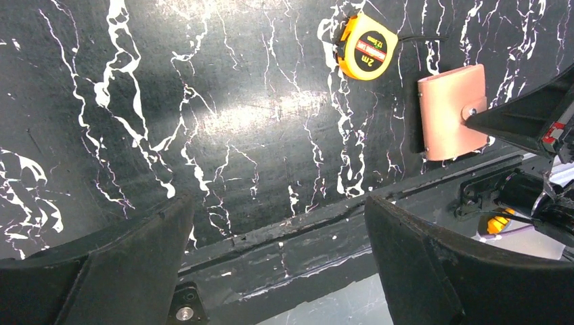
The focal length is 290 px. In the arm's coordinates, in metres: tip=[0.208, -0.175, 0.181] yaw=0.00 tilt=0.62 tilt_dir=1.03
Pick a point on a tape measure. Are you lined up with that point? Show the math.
Tape measure: at (367, 44)
Going straight down, the gripper lands at: (222, 128)
Error right in the image ≈ 0.147 m
Error up in the image ≈ 0.081 m
Image right, in the arm's axes = (cos(yaw), sin(yaw)) = (cos(0.00), sin(0.00)) = (1.000, 0.000)
Image up, in the arm's axes = (-sin(yaw), cos(yaw)) = (0.000, 1.000)
Move = error right · image right + error up · image up = 0.147 · (1.000, 0.000) + 0.081 · (0.000, 1.000) = (0.147, 0.081) m
New position = tip + move = (0.208, -0.175) + (0.147, 0.081) = (0.355, -0.094) m
Distance to move = √(0.147² + 0.081²) = 0.168 m
Lined up (within 0.02 m)? 0.168 ≥ 0.02, so no
